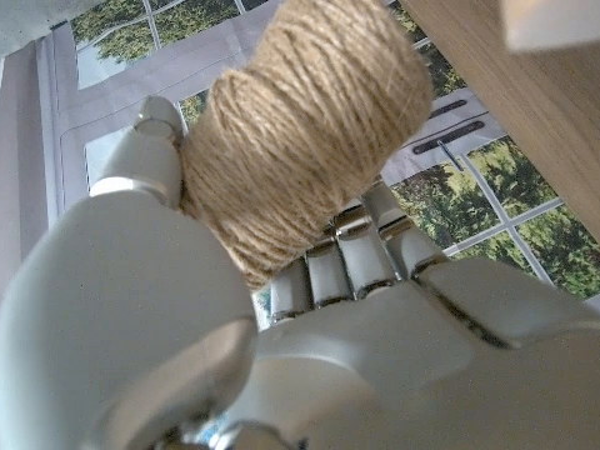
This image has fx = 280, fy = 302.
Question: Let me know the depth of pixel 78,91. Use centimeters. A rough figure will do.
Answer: About 60 cm

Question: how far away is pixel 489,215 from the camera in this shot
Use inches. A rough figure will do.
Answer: About 17 in

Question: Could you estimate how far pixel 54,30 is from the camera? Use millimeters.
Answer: About 692 mm

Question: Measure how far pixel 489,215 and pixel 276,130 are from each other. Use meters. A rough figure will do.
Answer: About 0.43 m

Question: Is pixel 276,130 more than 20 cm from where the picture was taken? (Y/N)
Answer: N

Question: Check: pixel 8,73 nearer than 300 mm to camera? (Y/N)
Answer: N

